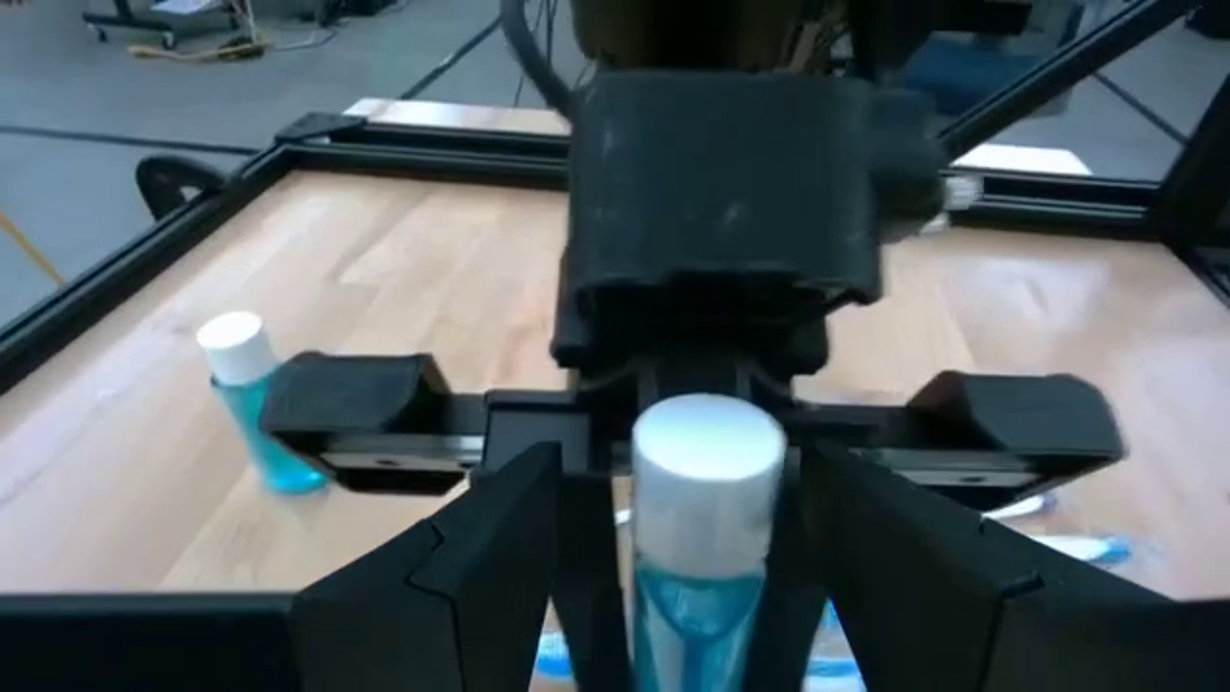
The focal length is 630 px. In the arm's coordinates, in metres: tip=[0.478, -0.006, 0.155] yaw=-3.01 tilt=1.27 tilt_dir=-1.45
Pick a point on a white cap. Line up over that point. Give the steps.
White cap: pixel (706, 439)
Going straight down, the gripper lands at: (677, 460)
Offset right in the picture ~ 0.002 m
Offset up in the picture ~ -0.009 m, ignoring height (the point only appears above the landing spot because of the viewpoint)
Picture right, in the arm's axes = (cos(yaw), sin(yaw)) = (cos(-3.01), sin(-3.01)) = (-0.991, -0.131)
Picture up, in the arm's axes = (-sin(yaw), cos(yaw)) = (0.131, -0.991)
Move = offset right * picture right + offset up * picture up = 0.002 * (-0.991, -0.131) + (-0.009) * (0.131, -0.991) = (-0.003, 0.009) m
New position = tip + move = (0.478, -0.006) + (-0.003, 0.009) = (0.475, 0.003) m
Length of the move = sqrt((-0.003)**2 + 0.009**2) = 0.009 m
Lined up before moving (within 0.02 m)? 0.009 < 0.02, so yes
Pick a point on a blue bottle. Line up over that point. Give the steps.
Blue bottle: pixel (233, 337)
Going straight down, the gripper lands at: (677, 460)
Offset right in the picture ~ -0.156 m
Offset up in the picture ~ 0.115 m
Picture right, in the arm's axes = (cos(yaw), sin(yaw)) = (cos(-3.01), sin(-3.01)) = (-0.991, -0.131)
Picture up, in the arm's axes = (-sin(yaw), cos(yaw)) = (0.131, -0.991)
Move = offset right * picture right + offset up * picture up = -0.156 * (-0.991, -0.131) + 0.115 * (0.131, -0.991) = (0.170, -0.094) m
New position = tip + move = (0.478, -0.006) + (0.170, -0.094) = (0.648, -0.100) m
Length of the move = sqrt(0.170**2 + (-0.094)**2) = 0.194 m
Lined up before moving (within 0.02 m)? 0.194 >= 0.02, so no
